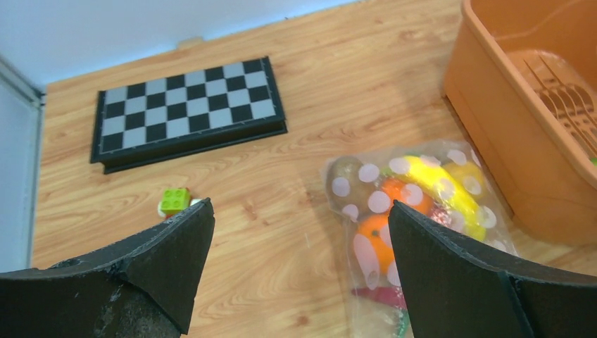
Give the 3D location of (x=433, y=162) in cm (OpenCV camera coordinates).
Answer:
(16.0, -1.2, 37.6)

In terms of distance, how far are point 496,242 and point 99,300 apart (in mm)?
395

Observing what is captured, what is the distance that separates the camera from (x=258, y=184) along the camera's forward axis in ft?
1.58

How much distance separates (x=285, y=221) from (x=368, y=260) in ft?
0.48

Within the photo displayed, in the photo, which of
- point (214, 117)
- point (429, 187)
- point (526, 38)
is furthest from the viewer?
point (526, 38)

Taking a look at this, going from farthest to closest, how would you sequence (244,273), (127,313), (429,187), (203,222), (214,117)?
(214,117)
(244,273)
(429,187)
(203,222)
(127,313)

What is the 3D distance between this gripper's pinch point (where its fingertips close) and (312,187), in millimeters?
326

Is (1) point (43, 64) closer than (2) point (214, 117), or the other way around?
(2) point (214, 117)

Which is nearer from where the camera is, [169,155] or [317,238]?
[317,238]

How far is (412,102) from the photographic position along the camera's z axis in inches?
21.60

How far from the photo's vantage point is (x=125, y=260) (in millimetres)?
77

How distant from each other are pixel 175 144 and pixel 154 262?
43.4 cm

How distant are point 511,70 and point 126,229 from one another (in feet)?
1.83

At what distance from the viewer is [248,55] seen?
0.63m

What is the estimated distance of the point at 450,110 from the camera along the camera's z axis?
53.6 cm

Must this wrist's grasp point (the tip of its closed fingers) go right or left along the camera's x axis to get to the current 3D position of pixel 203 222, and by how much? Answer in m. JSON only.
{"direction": "left", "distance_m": 0.043}

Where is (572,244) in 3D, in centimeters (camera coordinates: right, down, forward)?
(35.7, 9.7, 40.1)

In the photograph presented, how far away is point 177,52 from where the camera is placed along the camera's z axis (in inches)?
25.44

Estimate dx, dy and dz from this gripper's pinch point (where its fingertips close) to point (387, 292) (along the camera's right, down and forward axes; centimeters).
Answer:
(10.0, 12.4, 20.7)

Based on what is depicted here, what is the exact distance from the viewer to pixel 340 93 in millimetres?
567

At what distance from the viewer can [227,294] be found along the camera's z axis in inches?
15.89

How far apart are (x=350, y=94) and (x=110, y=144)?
16.52 inches

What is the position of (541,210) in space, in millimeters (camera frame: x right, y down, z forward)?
(297, 48, 375)

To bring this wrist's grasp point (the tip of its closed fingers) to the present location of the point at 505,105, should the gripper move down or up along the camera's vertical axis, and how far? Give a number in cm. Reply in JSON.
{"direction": "up", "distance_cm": 10.0}

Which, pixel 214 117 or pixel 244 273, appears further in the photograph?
pixel 214 117

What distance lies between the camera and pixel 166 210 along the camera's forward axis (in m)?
0.42

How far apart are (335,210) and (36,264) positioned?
0.44 meters
